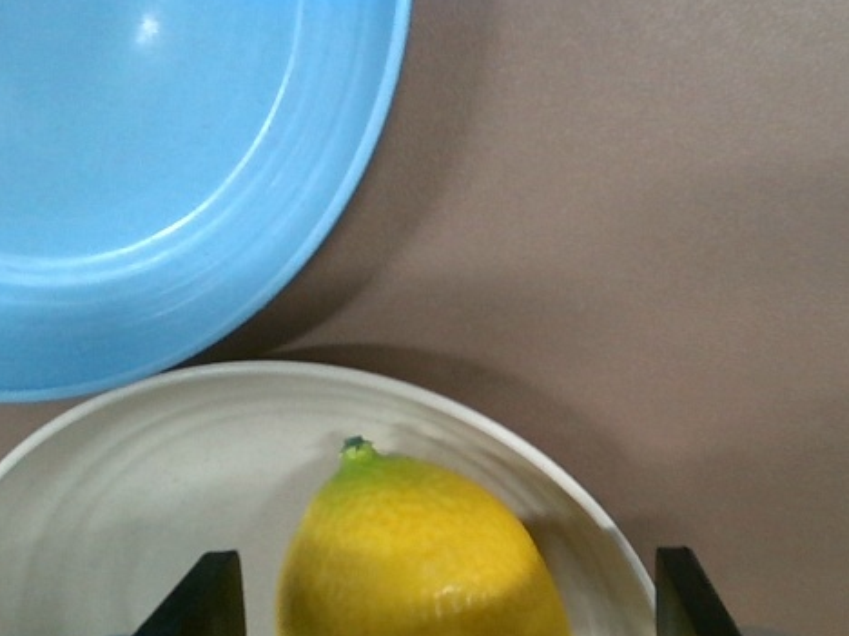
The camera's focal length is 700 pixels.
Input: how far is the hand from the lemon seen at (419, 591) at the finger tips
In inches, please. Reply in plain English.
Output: I estimate 0.9 inches.
